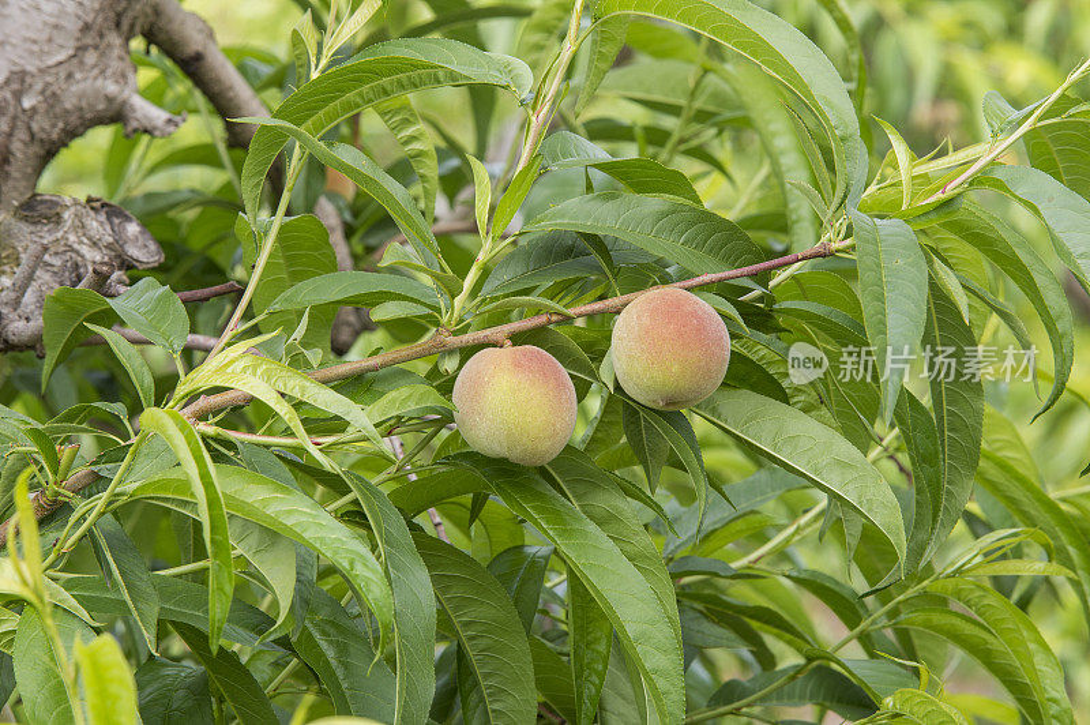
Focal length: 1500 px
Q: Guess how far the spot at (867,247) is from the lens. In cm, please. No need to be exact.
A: 64 cm
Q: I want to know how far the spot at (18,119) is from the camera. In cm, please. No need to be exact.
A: 90 cm
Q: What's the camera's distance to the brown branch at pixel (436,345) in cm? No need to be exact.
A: 70 cm
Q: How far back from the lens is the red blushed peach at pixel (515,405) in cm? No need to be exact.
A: 66 cm
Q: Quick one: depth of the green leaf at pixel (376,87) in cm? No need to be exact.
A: 71 cm
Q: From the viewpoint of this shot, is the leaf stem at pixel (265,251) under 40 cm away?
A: No
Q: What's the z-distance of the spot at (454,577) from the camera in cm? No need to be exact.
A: 73 cm
